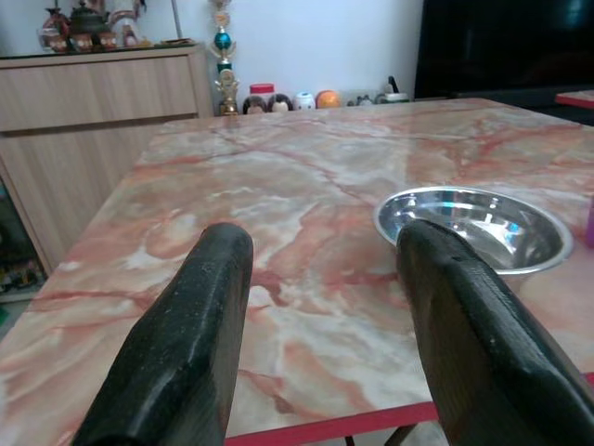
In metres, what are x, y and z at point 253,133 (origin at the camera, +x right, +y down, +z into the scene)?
(-0.099, -0.190, 0.800)

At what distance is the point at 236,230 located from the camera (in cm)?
9.7

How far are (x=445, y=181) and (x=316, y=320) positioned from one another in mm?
320

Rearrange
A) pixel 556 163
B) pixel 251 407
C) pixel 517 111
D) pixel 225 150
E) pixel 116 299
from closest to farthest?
pixel 251 407
pixel 116 299
pixel 556 163
pixel 225 150
pixel 517 111

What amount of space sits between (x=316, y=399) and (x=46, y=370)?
18.0 cm

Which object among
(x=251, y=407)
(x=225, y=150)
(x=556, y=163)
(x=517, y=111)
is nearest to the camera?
(x=251, y=407)

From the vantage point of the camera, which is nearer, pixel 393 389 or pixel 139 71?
pixel 393 389

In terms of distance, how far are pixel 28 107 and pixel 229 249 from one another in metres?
1.16

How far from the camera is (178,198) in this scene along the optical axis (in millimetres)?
500

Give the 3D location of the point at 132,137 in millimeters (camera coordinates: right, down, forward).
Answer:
(-470, -238, 1049)

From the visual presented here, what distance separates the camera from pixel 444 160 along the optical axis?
585 millimetres

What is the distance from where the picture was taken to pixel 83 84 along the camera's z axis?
3.146ft

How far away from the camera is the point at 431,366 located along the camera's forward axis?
0.270 feet

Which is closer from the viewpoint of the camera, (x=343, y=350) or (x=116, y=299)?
(x=343, y=350)

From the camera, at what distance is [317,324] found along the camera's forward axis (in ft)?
0.90

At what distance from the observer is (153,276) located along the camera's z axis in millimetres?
339

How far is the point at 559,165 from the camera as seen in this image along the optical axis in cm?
54.2

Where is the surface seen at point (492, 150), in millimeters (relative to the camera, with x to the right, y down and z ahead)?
(317, -119, 618)

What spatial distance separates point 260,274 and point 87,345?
140mm

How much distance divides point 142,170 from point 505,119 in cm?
75.3

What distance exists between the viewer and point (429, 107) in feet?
3.15

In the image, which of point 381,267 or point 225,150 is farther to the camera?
point 225,150

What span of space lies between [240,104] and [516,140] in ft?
3.88
